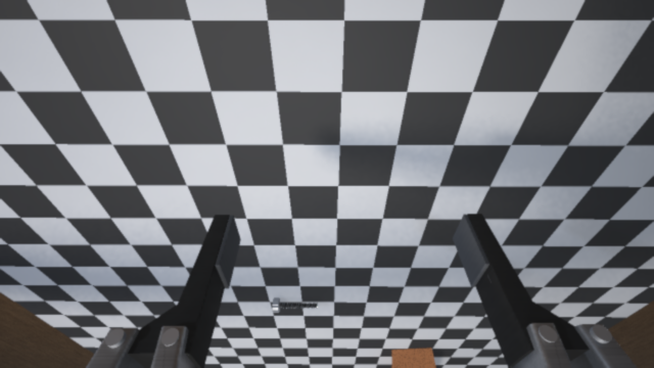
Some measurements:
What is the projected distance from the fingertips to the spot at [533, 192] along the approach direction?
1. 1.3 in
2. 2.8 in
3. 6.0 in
2
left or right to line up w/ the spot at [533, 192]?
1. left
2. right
2
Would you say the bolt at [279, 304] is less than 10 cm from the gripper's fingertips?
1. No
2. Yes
1
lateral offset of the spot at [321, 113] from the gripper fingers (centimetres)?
Left: 1.1 cm.
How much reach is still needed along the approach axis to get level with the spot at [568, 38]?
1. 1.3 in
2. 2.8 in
2
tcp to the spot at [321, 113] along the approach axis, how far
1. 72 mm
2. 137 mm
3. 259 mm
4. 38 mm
1
